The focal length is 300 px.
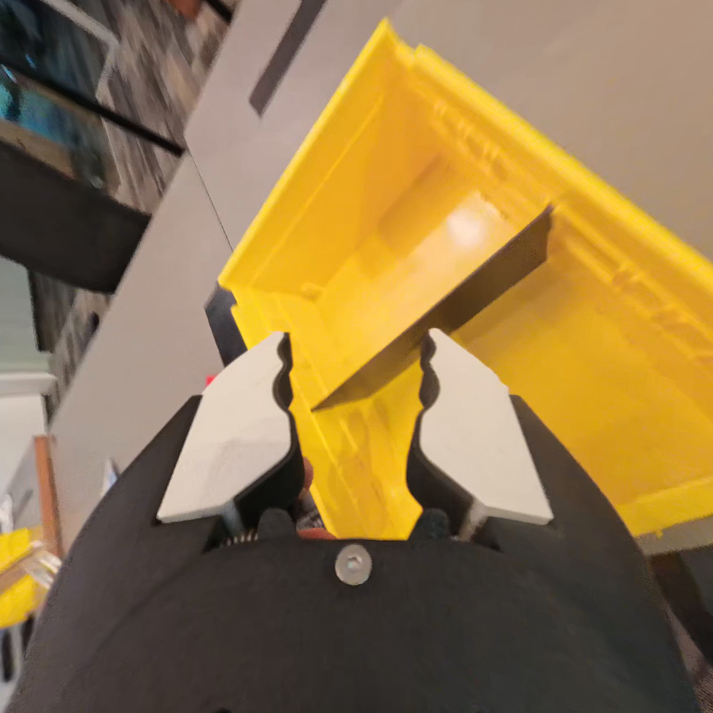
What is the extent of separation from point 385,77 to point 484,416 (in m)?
0.221

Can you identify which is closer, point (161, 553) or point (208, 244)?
point (161, 553)

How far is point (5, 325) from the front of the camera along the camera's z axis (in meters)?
3.862

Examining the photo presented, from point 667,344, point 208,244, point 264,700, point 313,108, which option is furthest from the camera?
point 208,244

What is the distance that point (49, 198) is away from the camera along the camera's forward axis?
2.328 ft

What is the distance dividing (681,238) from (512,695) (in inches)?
9.58

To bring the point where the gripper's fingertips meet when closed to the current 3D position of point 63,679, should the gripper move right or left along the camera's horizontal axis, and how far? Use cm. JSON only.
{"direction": "left", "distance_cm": 4.1}

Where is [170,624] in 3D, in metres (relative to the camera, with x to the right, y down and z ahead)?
(-0.027, 0.038, 0.043)

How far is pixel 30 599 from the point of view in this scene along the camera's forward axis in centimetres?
100.7

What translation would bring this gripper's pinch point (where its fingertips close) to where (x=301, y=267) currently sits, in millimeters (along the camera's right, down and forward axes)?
(-53, -75, 147)

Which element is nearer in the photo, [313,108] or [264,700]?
[264,700]

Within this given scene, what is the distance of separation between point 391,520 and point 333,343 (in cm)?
16.8

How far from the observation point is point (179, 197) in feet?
1.759

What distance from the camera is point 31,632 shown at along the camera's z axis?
1.092 metres

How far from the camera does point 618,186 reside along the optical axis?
18.9cm

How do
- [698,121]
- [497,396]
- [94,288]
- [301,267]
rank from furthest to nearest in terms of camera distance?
[94,288], [301,267], [698,121], [497,396]

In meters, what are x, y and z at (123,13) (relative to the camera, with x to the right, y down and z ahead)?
(-2.048, -3.005, 2.624)

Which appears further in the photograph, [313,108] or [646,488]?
[313,108]

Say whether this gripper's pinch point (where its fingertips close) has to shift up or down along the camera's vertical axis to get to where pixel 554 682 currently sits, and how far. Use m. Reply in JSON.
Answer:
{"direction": "down", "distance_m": 0.052}

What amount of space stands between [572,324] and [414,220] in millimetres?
150

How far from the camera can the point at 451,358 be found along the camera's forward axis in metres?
0.105

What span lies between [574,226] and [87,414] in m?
1.136

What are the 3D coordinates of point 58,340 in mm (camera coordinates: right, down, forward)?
(-3711, -196, 3721)

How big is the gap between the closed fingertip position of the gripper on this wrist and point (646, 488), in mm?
197

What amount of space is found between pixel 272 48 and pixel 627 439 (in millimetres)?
567

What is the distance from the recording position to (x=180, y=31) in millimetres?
2004

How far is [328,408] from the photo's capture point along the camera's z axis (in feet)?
0.796
